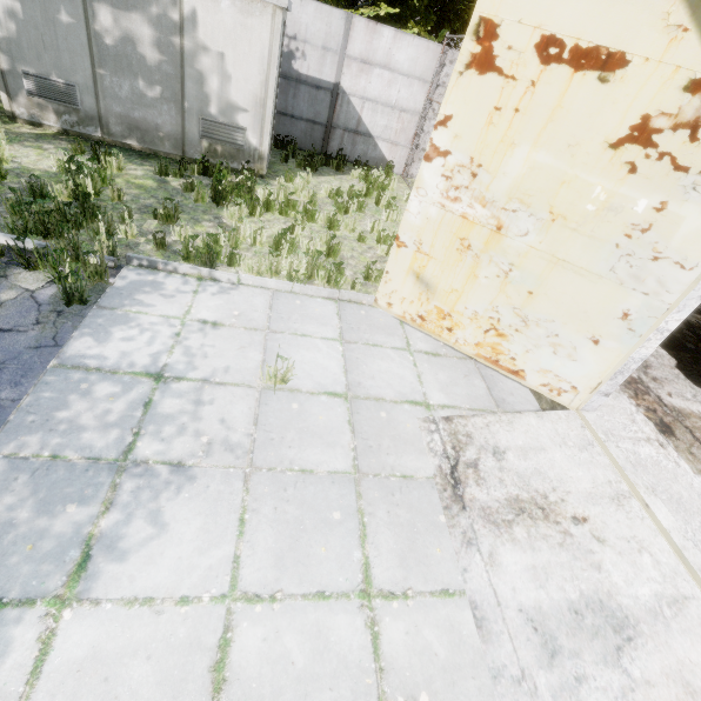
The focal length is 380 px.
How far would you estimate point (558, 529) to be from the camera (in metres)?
3.46

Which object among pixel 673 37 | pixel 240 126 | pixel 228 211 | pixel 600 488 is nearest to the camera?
pixel 673 37

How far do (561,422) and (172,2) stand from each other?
32.3ft

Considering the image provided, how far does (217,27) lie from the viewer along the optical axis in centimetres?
730

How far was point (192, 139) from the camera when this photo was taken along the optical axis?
8.53 metres

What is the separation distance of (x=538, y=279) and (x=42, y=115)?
1044cm

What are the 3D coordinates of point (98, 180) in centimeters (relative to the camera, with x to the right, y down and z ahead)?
(-425, -287, 629)

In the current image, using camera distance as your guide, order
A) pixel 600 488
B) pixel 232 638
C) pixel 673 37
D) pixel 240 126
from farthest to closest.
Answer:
pixel 240 126
pixel 600 488
pixel 673 37
pixel 232 638

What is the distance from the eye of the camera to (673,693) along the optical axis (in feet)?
8.66

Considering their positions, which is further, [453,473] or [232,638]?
[453,473]

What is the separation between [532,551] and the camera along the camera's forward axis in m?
3.31

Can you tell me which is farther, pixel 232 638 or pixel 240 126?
pixel 240 126

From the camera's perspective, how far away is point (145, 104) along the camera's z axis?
8.02 meters

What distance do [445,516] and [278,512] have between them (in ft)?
5.00

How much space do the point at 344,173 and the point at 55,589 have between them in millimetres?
11523

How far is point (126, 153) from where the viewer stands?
8.27 metres

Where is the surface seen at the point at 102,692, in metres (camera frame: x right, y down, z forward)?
(-1.38, 1.91, 2.17)

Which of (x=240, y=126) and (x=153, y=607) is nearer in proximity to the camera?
(x=153, y=607)

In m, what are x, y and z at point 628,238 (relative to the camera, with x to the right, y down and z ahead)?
(2.59, -1.05, 3.46)

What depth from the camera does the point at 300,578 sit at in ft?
9.31

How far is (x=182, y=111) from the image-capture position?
816 cm

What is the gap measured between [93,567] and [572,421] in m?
4.73

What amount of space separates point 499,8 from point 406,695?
527 cm
